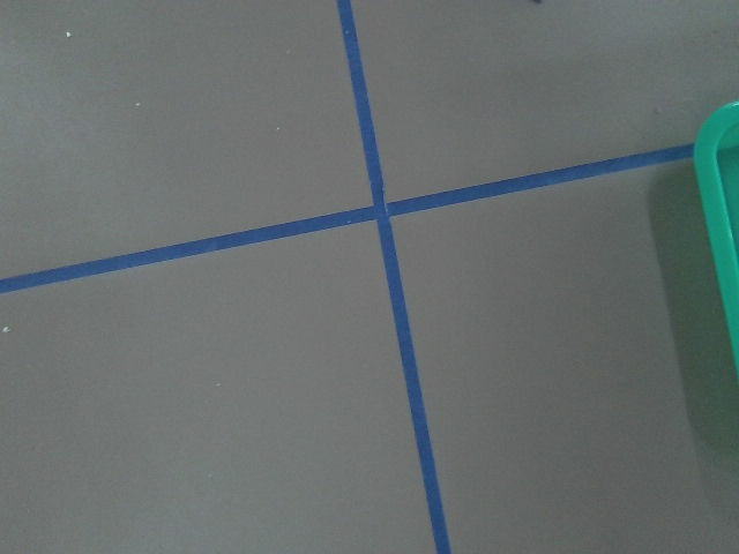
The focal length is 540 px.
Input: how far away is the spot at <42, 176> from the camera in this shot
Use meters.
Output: That's 0.391 m.
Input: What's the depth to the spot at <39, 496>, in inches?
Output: 15.2 in from the camera.
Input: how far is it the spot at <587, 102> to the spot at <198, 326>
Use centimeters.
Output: Just about 32.2 cm.
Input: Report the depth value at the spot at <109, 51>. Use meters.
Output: The spot at <109, 51> sits about 0.392 m away.
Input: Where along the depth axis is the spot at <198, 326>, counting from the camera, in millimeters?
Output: The spot at <198, 326> sits about 386 mm away.
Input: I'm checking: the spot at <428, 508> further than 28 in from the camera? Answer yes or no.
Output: No.
